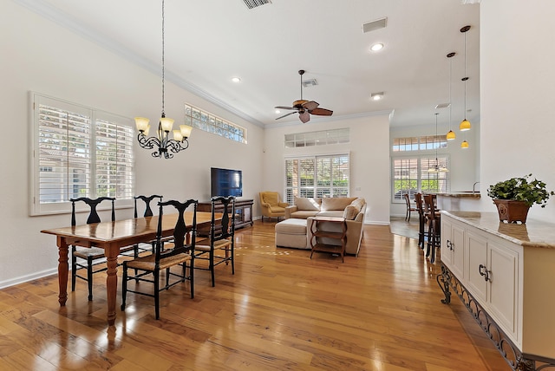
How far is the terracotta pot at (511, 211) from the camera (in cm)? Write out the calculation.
Edge pixels: (494, 203), (530, 206)
Real span ≈ 25.3 cm
Apparent span = √((530 − 494)² + (206 − 203)²) = 36 px
Focal length ≈ 230 px
Distance = focal length × real span / apparent span = 230 × 25.3 / 36 = 161.6 cm
